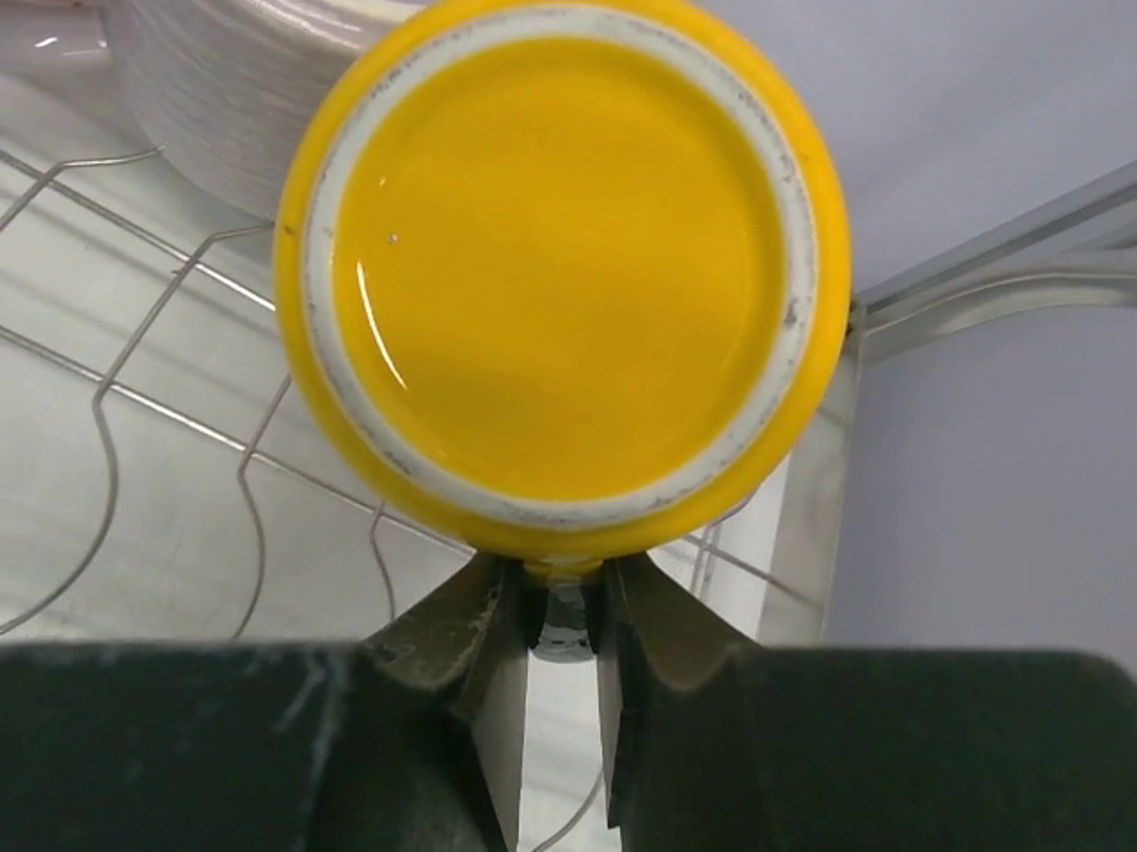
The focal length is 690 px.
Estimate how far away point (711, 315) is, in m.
0.095
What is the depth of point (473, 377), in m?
0.097
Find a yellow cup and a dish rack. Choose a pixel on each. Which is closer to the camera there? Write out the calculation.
Yellow cup: pixel (562, 231), depth ≈ 9.7 cm
Dish rack: pixel (183, 506), depth ≈ 21.4 cm
Comparison: 9.7 < 21.4
Closer: yellow cup
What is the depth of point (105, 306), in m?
0.217
